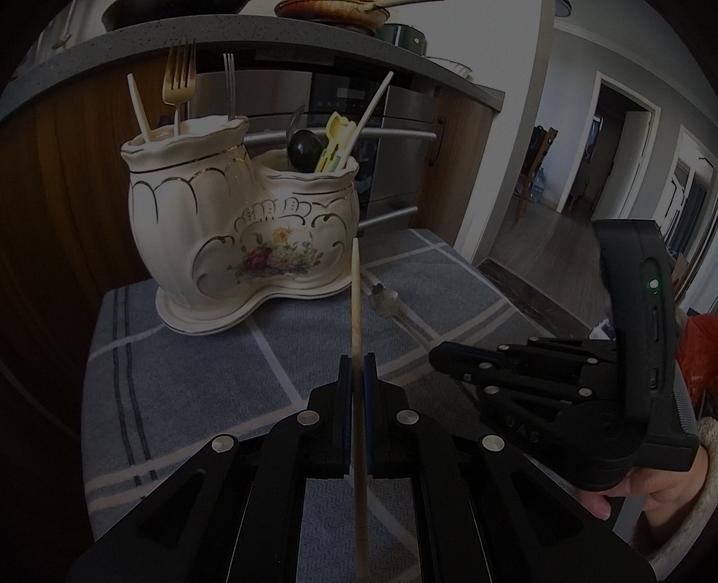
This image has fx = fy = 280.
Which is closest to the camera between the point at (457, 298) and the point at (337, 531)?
point at (337, 531)
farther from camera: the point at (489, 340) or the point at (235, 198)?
point at (489, 340)
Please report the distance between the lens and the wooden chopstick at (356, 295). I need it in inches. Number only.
6.2
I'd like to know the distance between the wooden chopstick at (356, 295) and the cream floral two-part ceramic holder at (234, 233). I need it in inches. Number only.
3.2
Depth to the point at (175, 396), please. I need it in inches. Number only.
6.0
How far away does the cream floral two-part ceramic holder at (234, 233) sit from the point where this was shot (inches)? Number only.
5.9
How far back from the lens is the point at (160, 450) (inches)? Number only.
4.8
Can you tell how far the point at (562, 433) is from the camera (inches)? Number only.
2.9
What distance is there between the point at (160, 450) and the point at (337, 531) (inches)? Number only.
4.7
